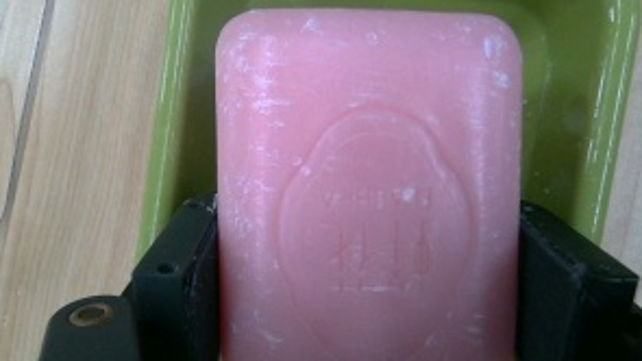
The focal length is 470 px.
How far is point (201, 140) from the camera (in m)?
0.103
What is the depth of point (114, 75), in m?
0.138
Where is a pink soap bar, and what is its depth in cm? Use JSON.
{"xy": [371, 96], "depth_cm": 6.5}
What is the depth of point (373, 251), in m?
0.067
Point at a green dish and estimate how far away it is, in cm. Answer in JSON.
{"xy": [566, 1], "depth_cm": 9.4}
